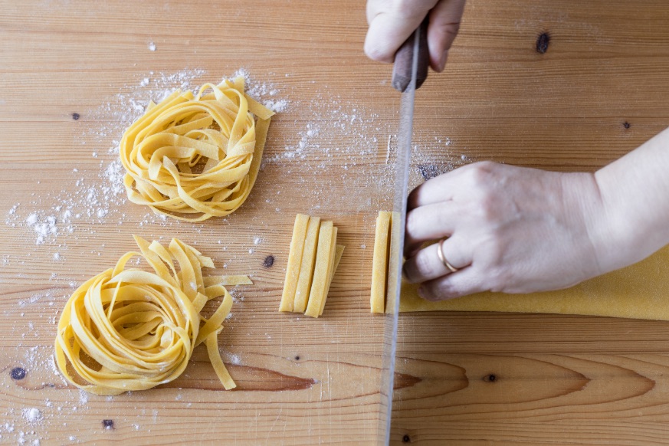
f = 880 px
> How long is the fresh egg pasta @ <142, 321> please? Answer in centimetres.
12.5 cm
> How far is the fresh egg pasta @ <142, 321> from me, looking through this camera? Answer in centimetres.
54.2 cm
